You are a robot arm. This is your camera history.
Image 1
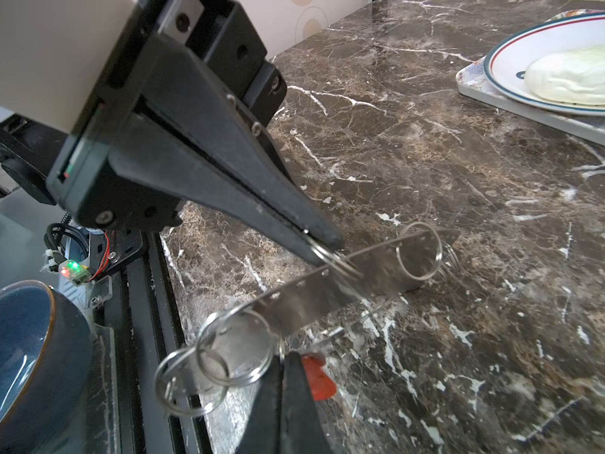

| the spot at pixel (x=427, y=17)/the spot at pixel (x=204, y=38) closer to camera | the spot at pixel (x=204, y=38) |
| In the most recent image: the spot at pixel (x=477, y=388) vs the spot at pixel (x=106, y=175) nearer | the spot at pixel (x=106, y=175) |
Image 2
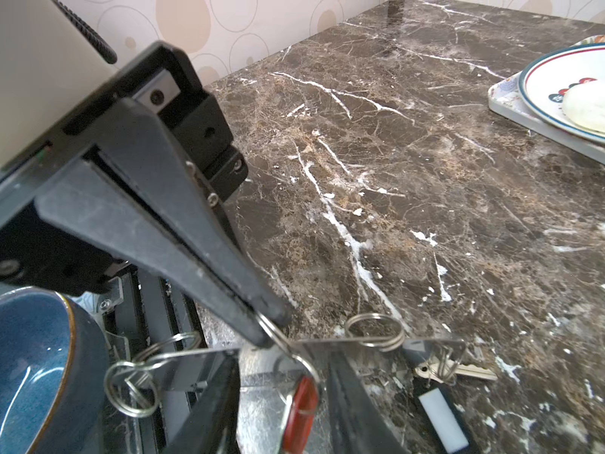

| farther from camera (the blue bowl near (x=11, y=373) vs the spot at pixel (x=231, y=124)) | the spot at pixel (x=231, y=124) |
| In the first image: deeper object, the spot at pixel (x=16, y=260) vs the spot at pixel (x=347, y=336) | the spot at pixel (x=16, y=260) |
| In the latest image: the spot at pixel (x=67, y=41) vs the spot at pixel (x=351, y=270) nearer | the spot at pixel (x=67, y=41) |
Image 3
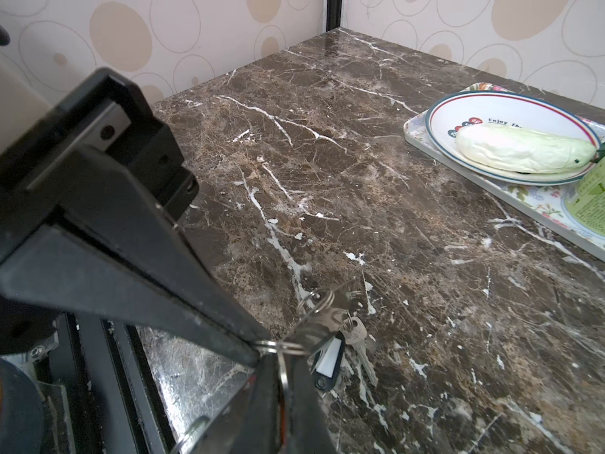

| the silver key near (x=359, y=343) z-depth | 234 mm |
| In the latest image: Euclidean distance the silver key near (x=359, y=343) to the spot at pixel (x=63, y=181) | 231 mm |
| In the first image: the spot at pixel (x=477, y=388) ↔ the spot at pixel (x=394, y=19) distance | 636 mm |
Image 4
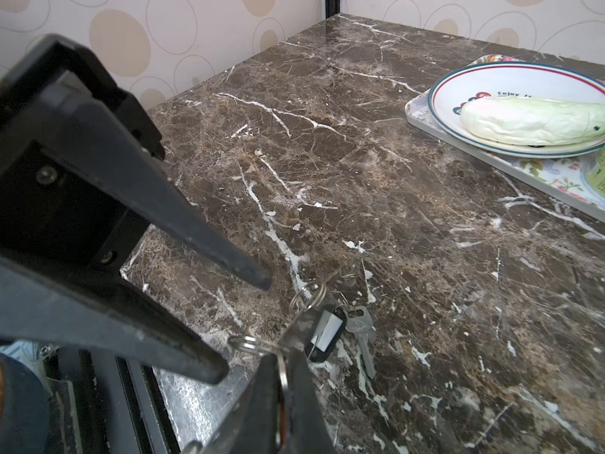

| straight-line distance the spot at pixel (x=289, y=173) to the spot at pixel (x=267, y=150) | 64 mm |
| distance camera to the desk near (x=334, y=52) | 554 mm |
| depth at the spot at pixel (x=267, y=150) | 384 mm |
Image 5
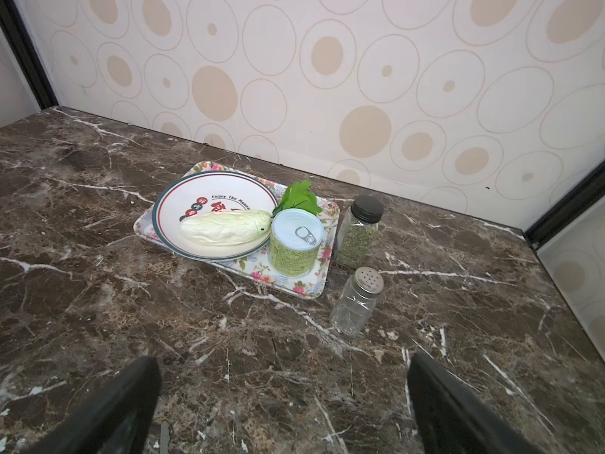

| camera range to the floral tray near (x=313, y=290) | 361 mm |
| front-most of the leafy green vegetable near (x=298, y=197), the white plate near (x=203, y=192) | the leafy green vegetable |
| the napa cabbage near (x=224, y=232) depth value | 350 mm |
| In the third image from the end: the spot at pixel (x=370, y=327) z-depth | 242 mm |
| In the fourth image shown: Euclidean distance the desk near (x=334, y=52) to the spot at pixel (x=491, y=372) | 582 mm |
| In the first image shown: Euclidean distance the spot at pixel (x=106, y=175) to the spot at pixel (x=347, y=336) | 183 mm |
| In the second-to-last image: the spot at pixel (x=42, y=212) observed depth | 78 mm |
